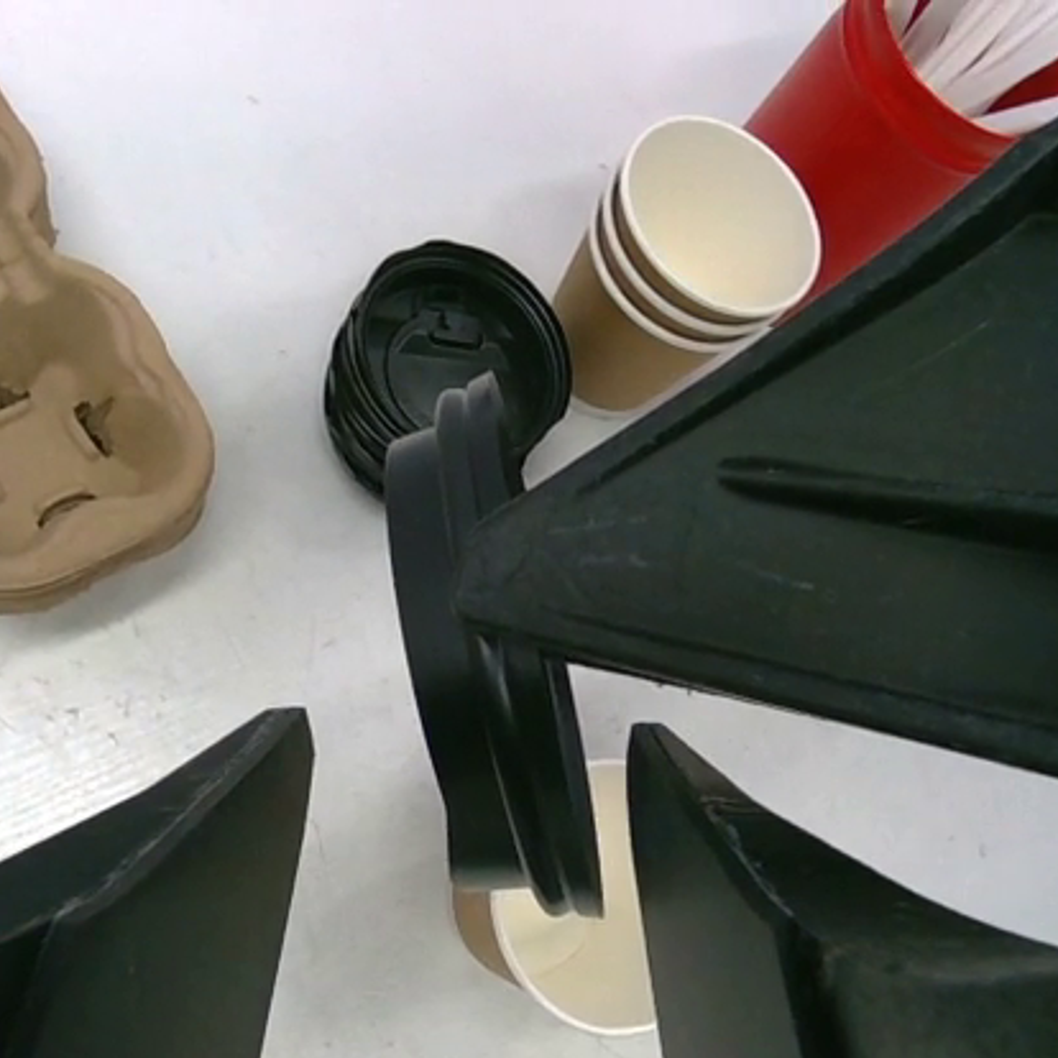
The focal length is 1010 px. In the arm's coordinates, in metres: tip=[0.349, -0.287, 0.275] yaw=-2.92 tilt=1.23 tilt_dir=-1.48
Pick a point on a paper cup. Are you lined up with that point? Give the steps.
Paper cup: at (581, 964)
Where the gripper would land if it went straight down: (464, 740)
Error right in the picture ≈ 0.122 m
Error up in the picture ≈ -0.032 m
Picture right, in the arm's axes = (cos(yaw), sin(yaw)) = (cos(-2.92), sin(-2.92)) = (-0.976, -0.220)
Picture up, in the arm's axes = (-sin(yaw), cos(yaw)) = (0.220, -0.976)
Move = error right · picture right + error up · picture up = 0.122 · (-0.976, -0.220) + (-0.032) · (0.220, -0.976) = (-0.126, 0.004) m
New position = tip + move = (0.349, -0.287) + (-0.126, 0.004) = (0.223, -0.283) m
Distance to move = √((-0.126)² + 0.004²) = 0.126 m
Lined up (within 0.02 m)? 0.126 ≥ 0.02, so no
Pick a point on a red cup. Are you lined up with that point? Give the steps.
Red cup: at (870, 139)
Where the gripper would land if it went straight down: (464, 740)
Error right in the picture ≈ 0.213 m
Error up in the picture ≈ 0.300 m
Picture right, in the arm's axes = (cos(yaw), sin(yaw)) = (cos(-2.92), sin(-2.92)) = (-0.976, -0.220)
Picture up, in the arm's axes = (-sin(yaw), cos(yaw)) = (0.220, -0.976)
Move = error right · picture right + error up · picture up = 0.213 · (-0.976, -0.220) + 0.300 · (0.220, -0.976) = (-0.142, -0.340) m
New position = tip + move = (0.349, -0.287) + (-0.142, -0.340) = (0.207, -0.627) m
Distance to move = √((-0.142)² + (-0.340)²) = 0.368 m
Lined up (within 0.02 m)? 0.368 ≥ 0.02, so no
